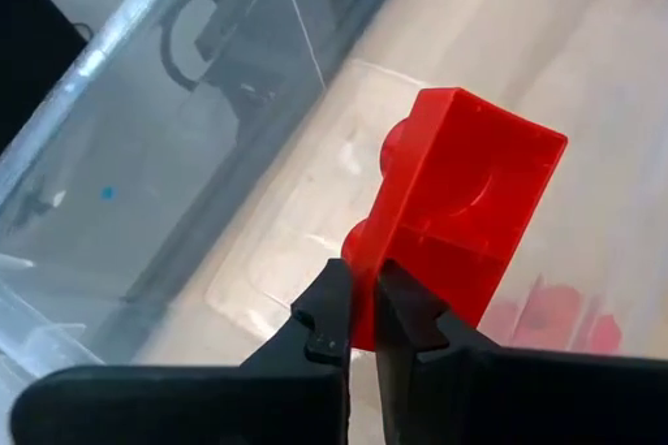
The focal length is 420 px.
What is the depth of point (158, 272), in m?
0.252
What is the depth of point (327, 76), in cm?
30.1
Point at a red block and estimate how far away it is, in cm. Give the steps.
Location: (469, 158)
Endpoints: (375, 200), (507, 264)
Span in the image = √((507 − 375)² + (264 − 200)²) = 147 px
Physical span ≈ 3.5 cm
Depth = focal length × physical span ÷ span in the image = 420 × 3.5 ÷ 147 = 10.0 cm
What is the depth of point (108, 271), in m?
0.205
